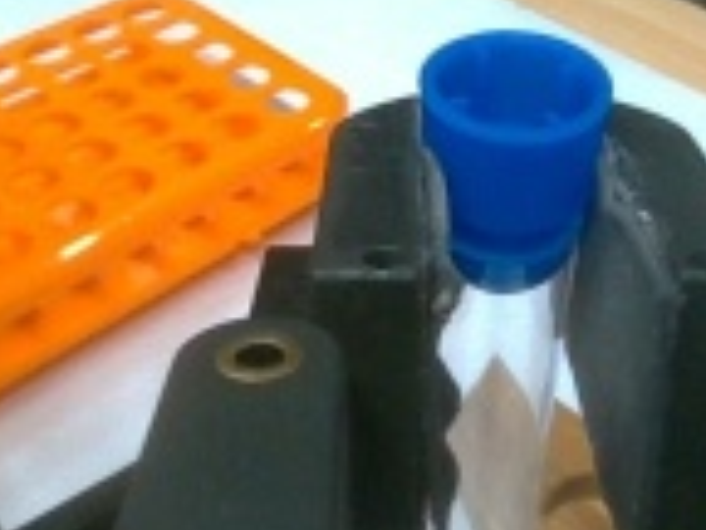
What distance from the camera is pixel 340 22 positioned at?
51.4 cm

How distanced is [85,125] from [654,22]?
0.314 meters

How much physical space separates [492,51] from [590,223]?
0.015 meters

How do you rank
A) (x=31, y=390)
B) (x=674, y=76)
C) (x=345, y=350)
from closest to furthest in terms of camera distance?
(x=345, y=350) → (x=31, y=390) → (x=674, y=76)

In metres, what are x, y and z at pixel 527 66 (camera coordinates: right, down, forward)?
(0.013, -0.015, 0.080)

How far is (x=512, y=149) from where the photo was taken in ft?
0.244

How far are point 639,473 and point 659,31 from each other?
49.7cm

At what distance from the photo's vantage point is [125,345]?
36.5cm

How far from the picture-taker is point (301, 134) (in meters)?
0.373

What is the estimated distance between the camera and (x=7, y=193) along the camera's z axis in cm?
34.8

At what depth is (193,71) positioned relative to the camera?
399mm

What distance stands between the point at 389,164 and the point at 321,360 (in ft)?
0.063

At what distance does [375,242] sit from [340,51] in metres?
0.436

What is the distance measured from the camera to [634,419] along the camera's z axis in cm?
7.8

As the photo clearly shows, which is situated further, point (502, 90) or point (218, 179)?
point (218, 179)

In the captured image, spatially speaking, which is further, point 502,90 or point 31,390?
point 31,390

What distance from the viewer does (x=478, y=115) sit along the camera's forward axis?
0.269 ft

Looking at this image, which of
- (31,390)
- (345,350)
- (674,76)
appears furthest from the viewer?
(674,76)

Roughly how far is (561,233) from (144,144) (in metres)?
0.300

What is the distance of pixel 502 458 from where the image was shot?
0.335 ft

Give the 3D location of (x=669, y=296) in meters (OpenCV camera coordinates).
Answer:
(0.020, 0.002, 0.067)

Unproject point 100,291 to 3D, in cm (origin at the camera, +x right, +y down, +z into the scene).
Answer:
(-8.2, 0.8, 35.3)
